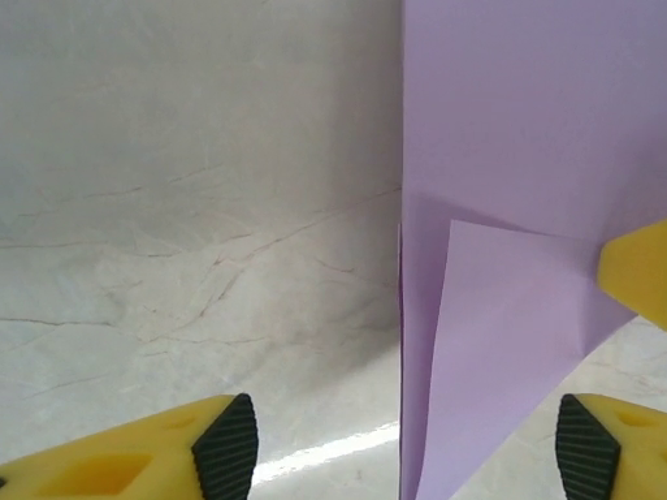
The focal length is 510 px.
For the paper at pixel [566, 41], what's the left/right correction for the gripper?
right: 5.5 cm
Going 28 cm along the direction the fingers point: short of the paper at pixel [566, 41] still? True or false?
false
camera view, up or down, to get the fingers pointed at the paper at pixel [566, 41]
up
